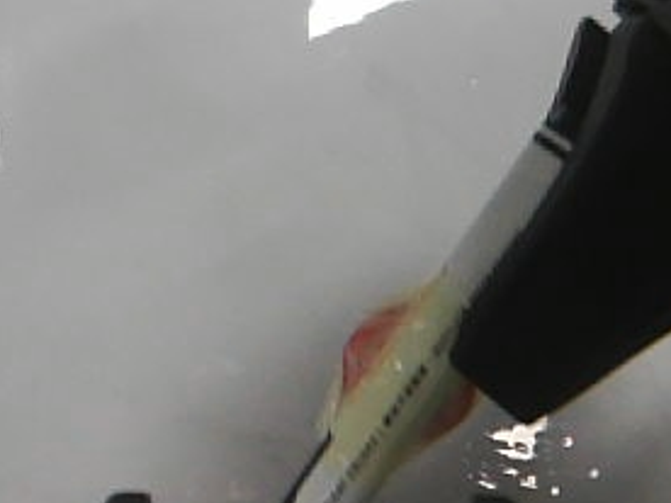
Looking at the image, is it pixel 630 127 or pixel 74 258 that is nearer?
pixel 630 127

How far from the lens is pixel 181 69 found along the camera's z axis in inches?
13.20

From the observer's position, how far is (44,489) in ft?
0.84

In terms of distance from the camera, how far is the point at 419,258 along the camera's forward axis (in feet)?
1.12

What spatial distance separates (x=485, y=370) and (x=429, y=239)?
11.7 cm

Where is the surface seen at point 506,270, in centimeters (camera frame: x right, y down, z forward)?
(3.2, 0.4, 22.7)

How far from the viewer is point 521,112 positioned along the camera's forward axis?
397 mm

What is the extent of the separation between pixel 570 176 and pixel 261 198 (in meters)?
0.12

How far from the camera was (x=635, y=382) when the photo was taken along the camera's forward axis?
35.9cm

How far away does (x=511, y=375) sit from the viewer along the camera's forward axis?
233mm

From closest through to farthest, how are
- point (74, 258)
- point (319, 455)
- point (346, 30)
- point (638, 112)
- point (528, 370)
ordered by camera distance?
point (638, 112) < point (528, 370) < point (319, 455) < point (74, 258) < point (346, 30)

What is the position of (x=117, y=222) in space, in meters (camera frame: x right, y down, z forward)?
(-0.055, -0.007, 0.299)

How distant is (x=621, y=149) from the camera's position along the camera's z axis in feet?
0.70

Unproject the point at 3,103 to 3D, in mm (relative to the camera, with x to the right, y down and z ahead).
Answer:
(-84, -38, 301)

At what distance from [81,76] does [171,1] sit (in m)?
0.04

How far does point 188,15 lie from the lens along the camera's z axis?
34.7 centimetres

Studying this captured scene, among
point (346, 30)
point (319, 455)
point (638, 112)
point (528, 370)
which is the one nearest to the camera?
point (638, 112)

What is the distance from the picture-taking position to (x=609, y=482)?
1.097ft

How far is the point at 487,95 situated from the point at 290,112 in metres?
0.08

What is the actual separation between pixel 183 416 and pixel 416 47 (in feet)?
0.53

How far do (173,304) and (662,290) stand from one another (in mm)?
124

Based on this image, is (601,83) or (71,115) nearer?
(601,83)

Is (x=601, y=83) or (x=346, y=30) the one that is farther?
(x=346, y=30)
